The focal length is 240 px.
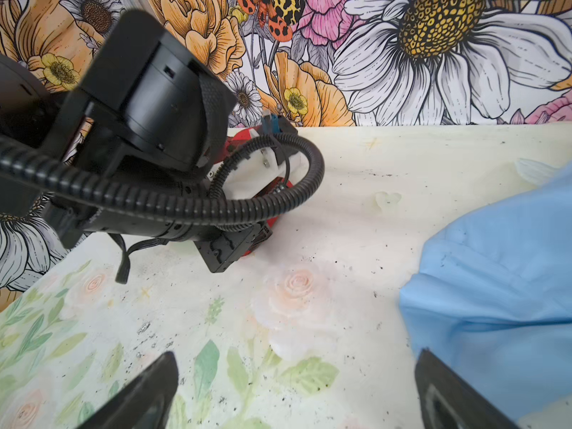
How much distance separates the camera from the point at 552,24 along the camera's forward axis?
0.270 meters

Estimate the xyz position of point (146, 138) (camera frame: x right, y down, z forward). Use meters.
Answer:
(-0.079, -0.040, 0.142)

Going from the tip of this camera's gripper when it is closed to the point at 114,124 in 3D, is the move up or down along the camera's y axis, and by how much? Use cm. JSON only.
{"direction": "up", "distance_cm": 10.0}

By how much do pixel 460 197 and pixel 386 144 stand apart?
0.153 metres

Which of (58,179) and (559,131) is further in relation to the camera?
(559,131)

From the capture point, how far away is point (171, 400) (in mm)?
88

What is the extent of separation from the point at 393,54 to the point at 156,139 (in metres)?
0.392

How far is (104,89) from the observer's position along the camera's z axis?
0.132 meters

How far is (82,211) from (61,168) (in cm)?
7.1

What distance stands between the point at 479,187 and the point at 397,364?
0.716 feet

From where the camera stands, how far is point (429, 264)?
23.1 centimetres

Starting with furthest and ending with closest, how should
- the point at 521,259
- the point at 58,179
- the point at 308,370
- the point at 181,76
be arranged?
1. the point at 308,370
2. the point at 521,259
3. the point at 181,76
4. the point at 58,179

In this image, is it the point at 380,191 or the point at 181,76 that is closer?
the point at 181,76

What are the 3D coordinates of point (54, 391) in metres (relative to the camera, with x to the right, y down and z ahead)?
(-0.291, 0.209, 0.305)

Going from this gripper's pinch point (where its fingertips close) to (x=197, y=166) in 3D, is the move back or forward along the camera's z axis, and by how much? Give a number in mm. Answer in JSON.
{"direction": "forward", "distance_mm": 80}

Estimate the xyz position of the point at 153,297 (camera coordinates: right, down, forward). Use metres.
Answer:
(-0.191, 0.114, 0.352)

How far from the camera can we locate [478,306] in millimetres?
174

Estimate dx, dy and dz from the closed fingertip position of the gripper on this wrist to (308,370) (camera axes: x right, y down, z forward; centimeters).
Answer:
(1.8, 8.0, 12.3)

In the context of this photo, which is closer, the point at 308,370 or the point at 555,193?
the point at 555,193

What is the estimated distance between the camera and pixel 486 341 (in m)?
0.160

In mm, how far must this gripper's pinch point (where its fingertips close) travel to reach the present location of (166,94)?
141

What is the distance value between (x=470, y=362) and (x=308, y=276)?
0.534 feet

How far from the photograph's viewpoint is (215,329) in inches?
11.05

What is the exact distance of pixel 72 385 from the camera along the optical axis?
0.989 feet

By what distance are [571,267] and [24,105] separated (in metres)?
0.339

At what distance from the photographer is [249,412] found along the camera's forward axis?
211 millimetres

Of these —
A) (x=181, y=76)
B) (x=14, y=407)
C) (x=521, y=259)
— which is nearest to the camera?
(x=181, y=76)
